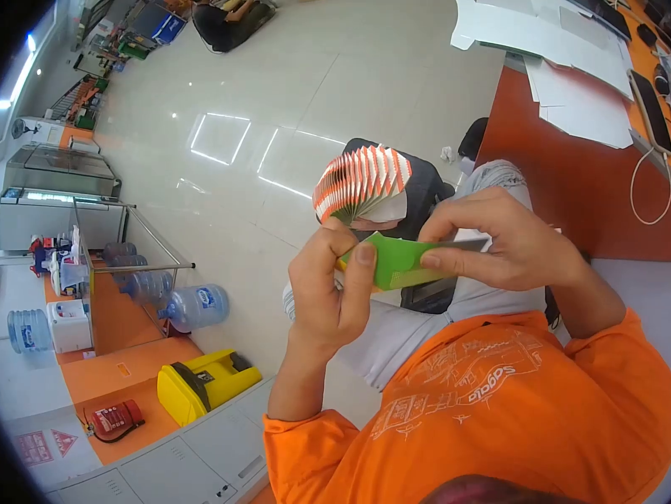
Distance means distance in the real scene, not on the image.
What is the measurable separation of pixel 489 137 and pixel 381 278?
0.527m

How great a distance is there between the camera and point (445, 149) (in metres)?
1.030

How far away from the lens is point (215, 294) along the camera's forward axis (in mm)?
1420

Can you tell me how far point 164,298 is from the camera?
5.301 feet

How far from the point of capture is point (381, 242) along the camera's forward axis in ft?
0.629

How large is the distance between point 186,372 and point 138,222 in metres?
1.885

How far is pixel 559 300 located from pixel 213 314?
5.193ft

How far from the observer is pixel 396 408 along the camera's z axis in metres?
0.289

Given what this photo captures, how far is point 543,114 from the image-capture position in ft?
0.694

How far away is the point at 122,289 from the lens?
1421 millimetres

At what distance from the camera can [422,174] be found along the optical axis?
2.128 ft

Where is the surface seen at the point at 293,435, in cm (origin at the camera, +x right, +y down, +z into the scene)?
(-6.1, 24.1, 27.4)

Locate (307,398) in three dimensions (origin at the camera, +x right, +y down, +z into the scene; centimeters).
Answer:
(-3.9, 18.5, 28.8)

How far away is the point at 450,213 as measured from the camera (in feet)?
0.531

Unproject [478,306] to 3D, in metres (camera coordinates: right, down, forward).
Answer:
(0.311, 0.120, 0.492)
